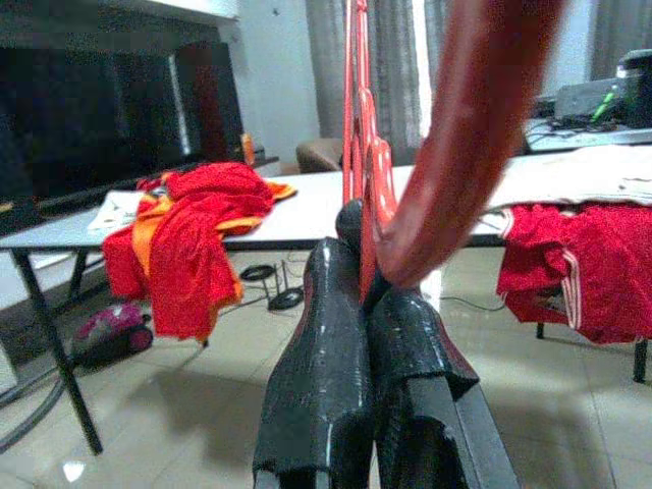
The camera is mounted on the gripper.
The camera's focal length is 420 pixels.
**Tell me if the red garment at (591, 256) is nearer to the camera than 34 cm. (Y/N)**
N

